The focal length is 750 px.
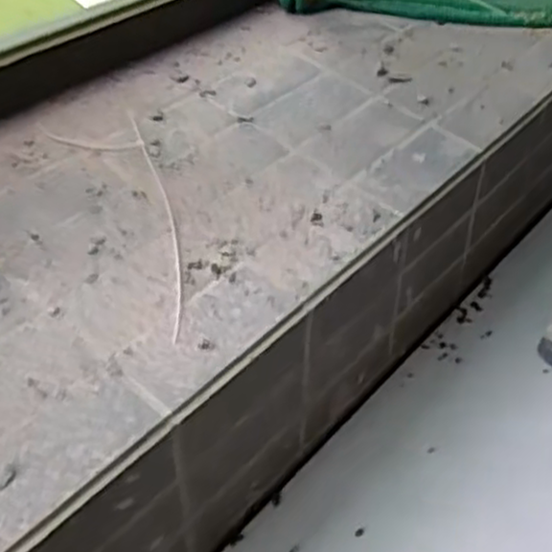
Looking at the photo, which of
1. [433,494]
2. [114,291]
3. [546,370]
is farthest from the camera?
[546,370]

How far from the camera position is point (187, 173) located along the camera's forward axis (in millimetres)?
508

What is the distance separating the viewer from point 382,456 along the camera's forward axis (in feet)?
1.817

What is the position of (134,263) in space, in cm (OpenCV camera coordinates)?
(-8.1, -0.9, 45.4)

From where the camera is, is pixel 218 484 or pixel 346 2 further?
pixel 346 2

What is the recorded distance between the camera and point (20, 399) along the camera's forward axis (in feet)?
1.287

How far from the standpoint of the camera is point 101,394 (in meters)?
0.395

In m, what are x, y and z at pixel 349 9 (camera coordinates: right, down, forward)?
(0.066, -0.245, 0.665)

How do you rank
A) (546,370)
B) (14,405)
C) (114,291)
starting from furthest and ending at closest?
(546,370) > (114,291) > (14,405)

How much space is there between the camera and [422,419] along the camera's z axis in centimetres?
57.6

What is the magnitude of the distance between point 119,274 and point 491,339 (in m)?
0.330

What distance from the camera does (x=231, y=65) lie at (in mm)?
597

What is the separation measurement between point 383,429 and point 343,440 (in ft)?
0.102

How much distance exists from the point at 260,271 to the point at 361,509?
0.617ft

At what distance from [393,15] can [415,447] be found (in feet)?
1.234

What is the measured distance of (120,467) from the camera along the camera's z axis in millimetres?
372

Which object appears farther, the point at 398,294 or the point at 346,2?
the point at 346,2

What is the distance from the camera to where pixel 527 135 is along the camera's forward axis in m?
0.596

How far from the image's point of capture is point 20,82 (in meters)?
0.532

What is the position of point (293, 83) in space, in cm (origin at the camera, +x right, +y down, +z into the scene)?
(1.4, -15.1, 58.2)

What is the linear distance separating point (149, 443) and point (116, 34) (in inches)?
13.11

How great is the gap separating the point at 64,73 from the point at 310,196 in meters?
0.209

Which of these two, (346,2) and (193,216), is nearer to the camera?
(193,216)
